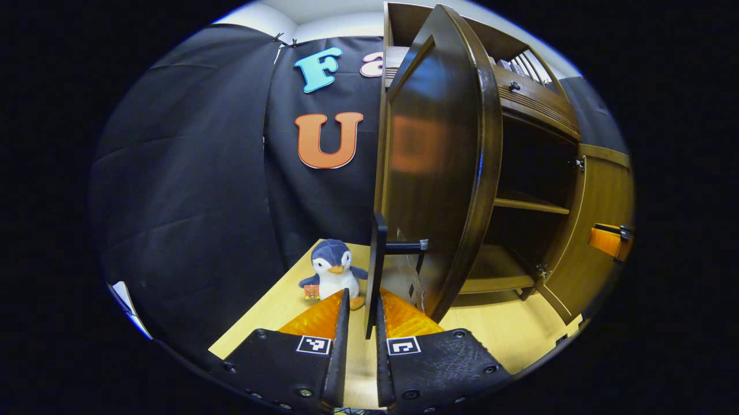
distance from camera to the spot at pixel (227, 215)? 56.8 cm.
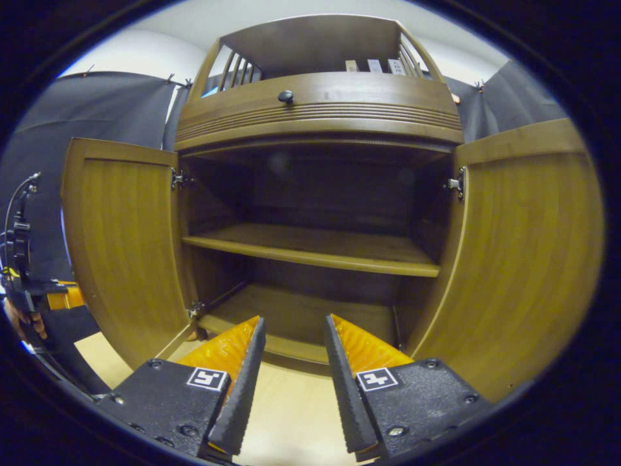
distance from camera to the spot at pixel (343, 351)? 9.5 cm.
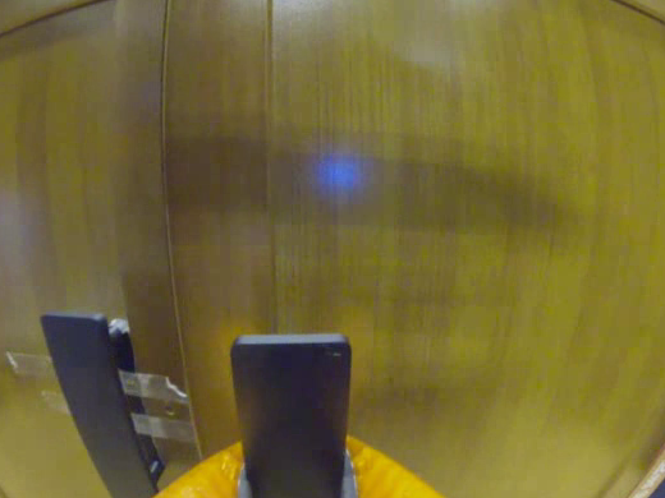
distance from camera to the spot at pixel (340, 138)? 14.2 cm.
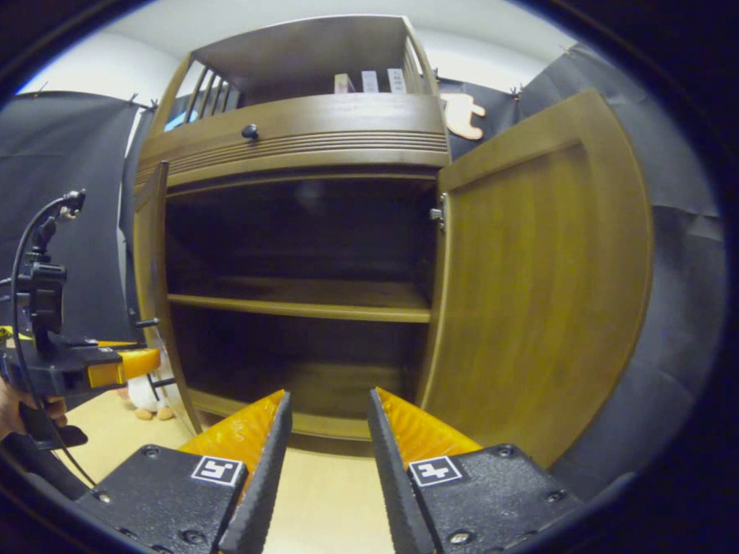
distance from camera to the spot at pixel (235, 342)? 73.9 cm.
